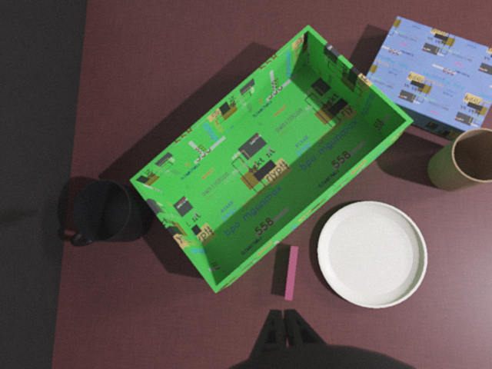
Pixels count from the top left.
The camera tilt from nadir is 14 degrees.
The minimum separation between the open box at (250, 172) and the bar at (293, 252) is 1.5 cm.
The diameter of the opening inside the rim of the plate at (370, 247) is 13.6 cm.
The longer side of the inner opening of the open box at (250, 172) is 30.3 cm.
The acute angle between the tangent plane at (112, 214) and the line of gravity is 90 degrees.
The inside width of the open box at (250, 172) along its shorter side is 17.4 cm.
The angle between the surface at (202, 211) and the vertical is 90 degrees.
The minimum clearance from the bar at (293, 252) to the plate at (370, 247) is 2.7 cm.
